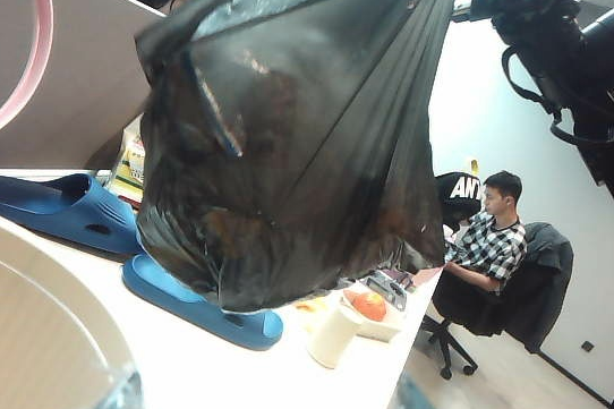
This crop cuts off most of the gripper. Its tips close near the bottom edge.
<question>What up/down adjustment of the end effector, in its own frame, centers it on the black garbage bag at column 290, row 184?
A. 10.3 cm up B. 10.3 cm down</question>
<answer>B. 10.3 cm down</answer>
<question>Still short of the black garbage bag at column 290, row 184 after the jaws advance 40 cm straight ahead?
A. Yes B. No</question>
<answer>B. No</answer>
